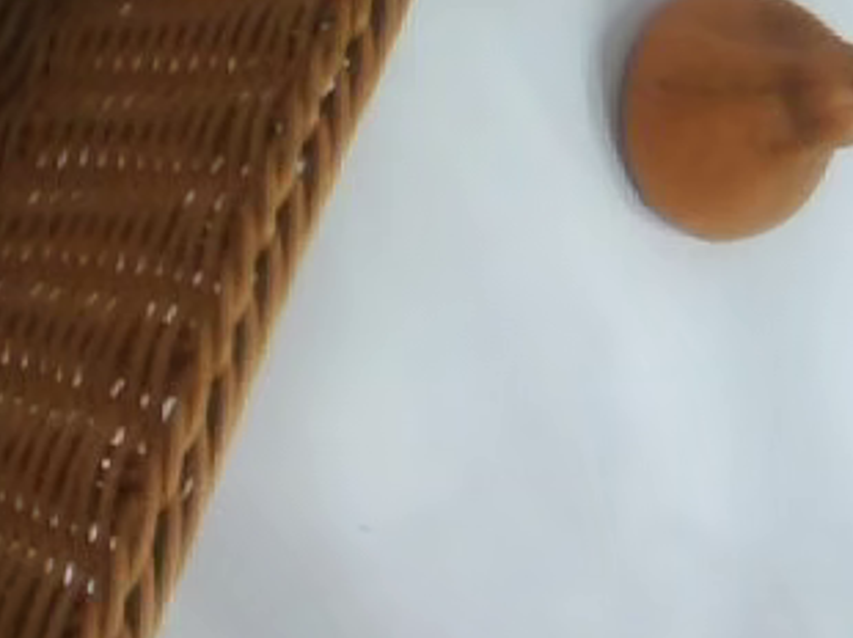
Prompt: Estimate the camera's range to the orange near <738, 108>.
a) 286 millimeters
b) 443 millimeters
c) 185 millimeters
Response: b

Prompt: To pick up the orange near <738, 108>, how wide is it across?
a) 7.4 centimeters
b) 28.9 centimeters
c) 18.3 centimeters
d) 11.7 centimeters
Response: a

